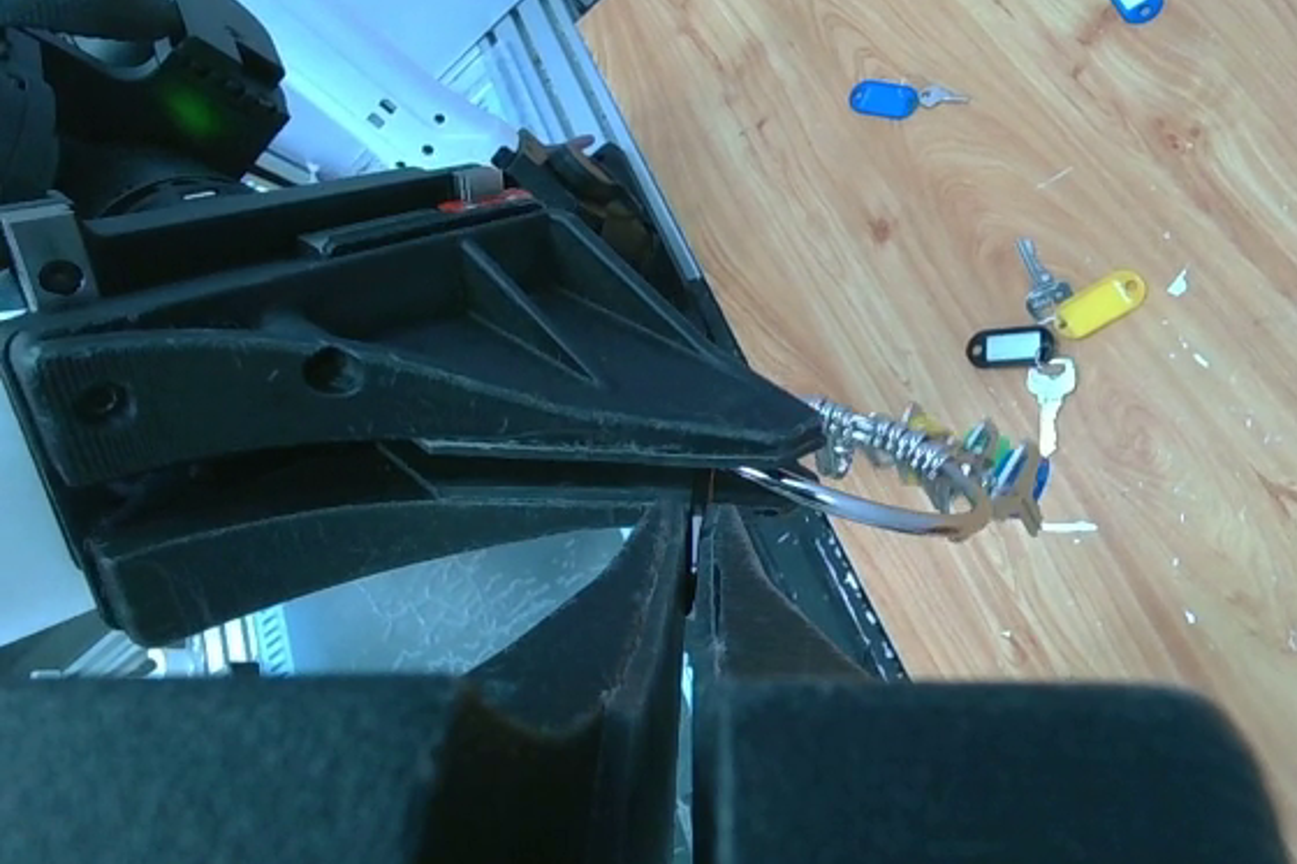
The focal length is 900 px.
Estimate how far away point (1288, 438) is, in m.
0.419
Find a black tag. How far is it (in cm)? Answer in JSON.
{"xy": [1008, 346], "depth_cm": 49.2}
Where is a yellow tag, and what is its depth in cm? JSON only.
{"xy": [1101, 297], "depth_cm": 47.4}
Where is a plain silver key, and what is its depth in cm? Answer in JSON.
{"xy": [1045, 401], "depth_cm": 48.0}
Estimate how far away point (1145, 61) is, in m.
0.498
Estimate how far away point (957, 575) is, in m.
0.483
